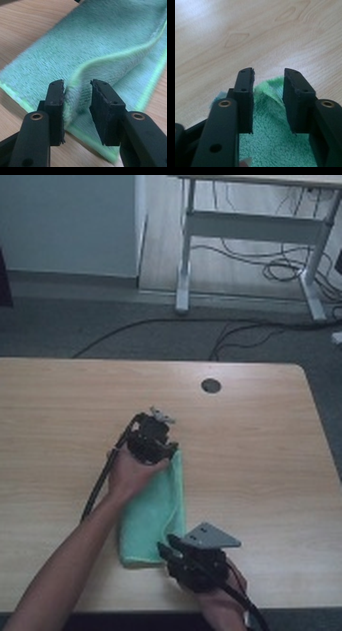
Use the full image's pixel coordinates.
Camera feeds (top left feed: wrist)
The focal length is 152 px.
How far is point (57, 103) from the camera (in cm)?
7.6
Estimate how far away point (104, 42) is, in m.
0.173
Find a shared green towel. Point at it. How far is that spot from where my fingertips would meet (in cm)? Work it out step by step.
Where the fingertips would meet: pixel (77, 92), depth ≈ 11.2 cm
Shared green towel: pixel (113, 42), depth ≈ 17.2 cm
Forward = object depth - fingertip depth = 17.2 - 11.2 = 6.0 cm
Right of the fingertips ≈ 4.6 cm
Down from the fingertips ≈ -5.4 cm
Straight-line distance = √(forward² + right² + down²) = √(6.0² + 4.6² + (-5.4)²) = 9.3 cm
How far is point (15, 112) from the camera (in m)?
0.138
